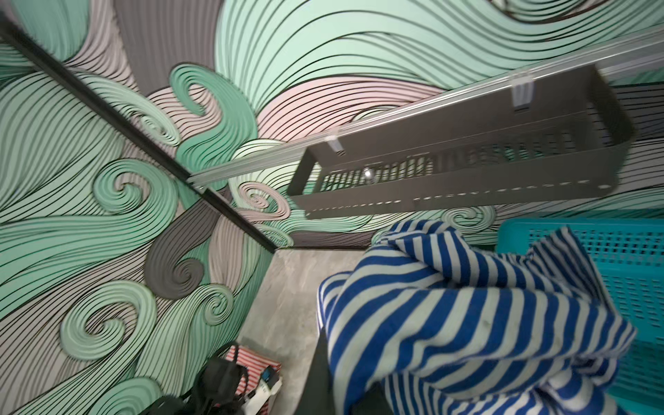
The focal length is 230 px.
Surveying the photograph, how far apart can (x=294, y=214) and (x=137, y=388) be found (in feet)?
1.882

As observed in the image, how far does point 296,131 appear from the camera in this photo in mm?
484

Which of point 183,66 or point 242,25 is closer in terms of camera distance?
point 242,25

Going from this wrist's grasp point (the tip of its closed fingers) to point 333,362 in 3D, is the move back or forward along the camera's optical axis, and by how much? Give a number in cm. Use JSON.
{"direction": "back", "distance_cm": 2.5}

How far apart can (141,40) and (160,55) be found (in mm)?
32

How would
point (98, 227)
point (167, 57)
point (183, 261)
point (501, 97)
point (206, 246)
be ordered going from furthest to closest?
point (206, 246) → point (183, 261) → point (98, 227) → point (167, 57) → point (501, 97)

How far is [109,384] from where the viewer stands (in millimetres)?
551

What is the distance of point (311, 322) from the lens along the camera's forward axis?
0.673 meters

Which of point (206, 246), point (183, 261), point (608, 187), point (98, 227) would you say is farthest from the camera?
point (206, 246)

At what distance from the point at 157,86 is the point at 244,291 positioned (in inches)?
26.05

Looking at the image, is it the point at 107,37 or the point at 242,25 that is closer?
the point at 242,25

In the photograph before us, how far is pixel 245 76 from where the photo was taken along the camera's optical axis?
420mm

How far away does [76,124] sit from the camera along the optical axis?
541 millimetres

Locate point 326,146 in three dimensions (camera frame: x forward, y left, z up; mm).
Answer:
(451, 28, 104)

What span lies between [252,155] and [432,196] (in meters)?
0.444

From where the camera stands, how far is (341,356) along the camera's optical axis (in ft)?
0.217

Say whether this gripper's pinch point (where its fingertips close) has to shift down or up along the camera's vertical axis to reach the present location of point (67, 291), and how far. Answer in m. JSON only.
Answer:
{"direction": "down", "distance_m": 0.127}

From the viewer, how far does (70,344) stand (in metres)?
0.507

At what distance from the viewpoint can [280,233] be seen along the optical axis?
2.910 feet

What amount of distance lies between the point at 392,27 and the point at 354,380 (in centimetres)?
36.9

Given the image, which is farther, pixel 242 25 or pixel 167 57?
pixel 167 57

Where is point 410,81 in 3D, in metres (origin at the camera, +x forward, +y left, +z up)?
(0.356, -0.105, 0.175)

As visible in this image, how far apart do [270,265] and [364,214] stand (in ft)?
2.152

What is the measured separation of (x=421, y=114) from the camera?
1.189 feet

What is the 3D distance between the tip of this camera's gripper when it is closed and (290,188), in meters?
0.331

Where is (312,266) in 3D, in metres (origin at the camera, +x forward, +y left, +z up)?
(0.797, 0.097, -0.198)

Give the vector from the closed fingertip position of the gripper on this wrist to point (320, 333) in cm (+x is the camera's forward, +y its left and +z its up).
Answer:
(-1.2, 0.6, 0.7)
